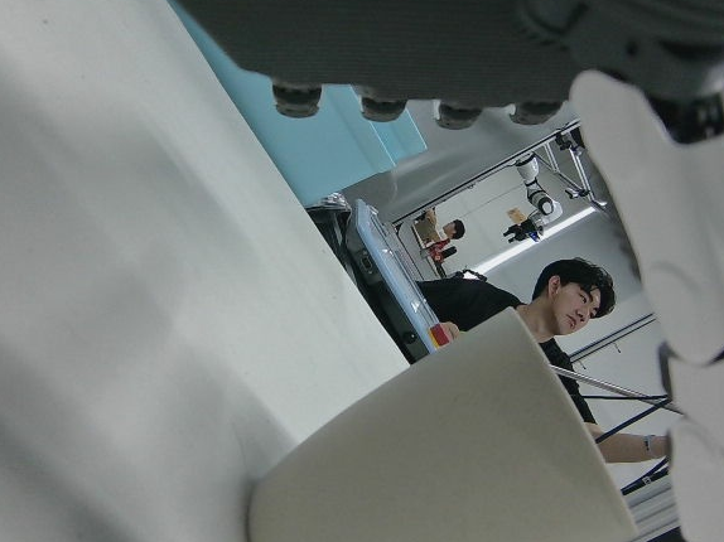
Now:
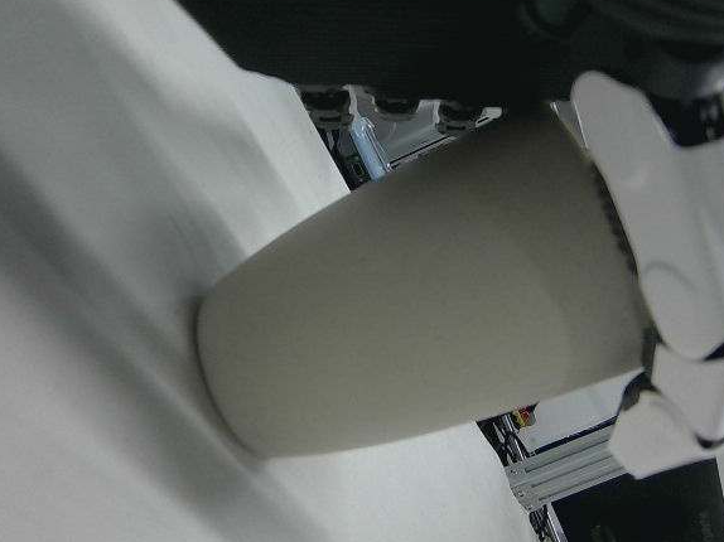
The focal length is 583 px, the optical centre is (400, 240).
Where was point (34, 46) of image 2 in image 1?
[118, 316]
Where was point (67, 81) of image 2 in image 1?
[142, 335]
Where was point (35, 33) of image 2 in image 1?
[118, 304]
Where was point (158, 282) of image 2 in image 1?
[223, 497]
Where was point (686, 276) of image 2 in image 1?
on the gripper
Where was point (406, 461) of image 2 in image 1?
out of view
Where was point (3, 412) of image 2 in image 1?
out of view
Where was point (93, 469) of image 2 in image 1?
out of view
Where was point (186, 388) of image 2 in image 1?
out of view
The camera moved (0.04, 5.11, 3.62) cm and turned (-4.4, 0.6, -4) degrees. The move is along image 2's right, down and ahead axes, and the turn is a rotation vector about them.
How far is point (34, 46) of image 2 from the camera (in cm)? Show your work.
Match in image 1: (118, 316)
Lens distortion: small
Without the rotation = (118, 316) rotated by (4.4, -0.6, 4) degrees = (109, 251)
Disparity in y = 251 − 46 = 205 px
Pixels from centre = 251 − 240 = 11 px
Depth = (focal length × move down − pixels from centre × move ahead) ÷ disparity = (583 × 5.11 − 11 × 3.62) ÷ 205 = (2979.13 − 39.82) ÷ 205 = 2939.31 ÷ 205 = 14.3 cm
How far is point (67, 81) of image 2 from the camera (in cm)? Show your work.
Match in image 1: (142, 335)
Lens distortion: small
Without the rotation = (142, 335) rotated by (4.4, -0.6, 4) degrees = (132, 272)
Disparity in y = 272 − 81 = 191 px
Pixels from centre = 272 − 240 = 32 px
Depth = (focal length × move down − pixels from centre × move ahead) ÷ disparity = (583 × 5.11 − 32 × 3.62) ÷ 191 = (2979.13 − 115.84) ÷ 191 = 2863.29 ÷ 191 = 15.0 cm
